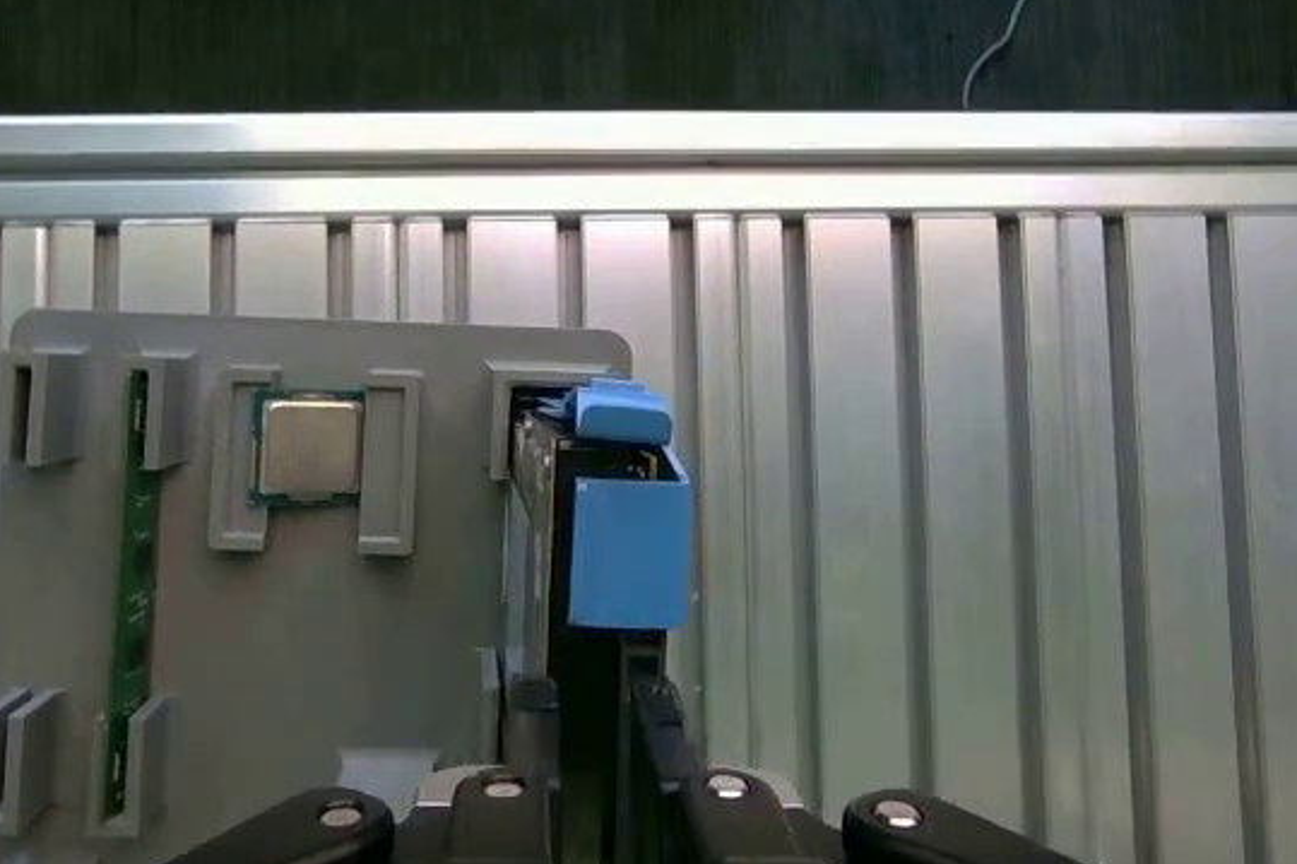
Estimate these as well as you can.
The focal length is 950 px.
Q1. Planning a pinch grasp on the CPU: how wide is it in millimetres? A rough figure will do.
A1. 31 millimetres

Q2. Say the depth of the green memory stick. I need it in millimetres. A rough figure will do.
A2. 292 millimetres

Q3. Give me the range from the camera to the grey holder. I need it in millimetres. A rough figure will do.
A3. 307 millimetres

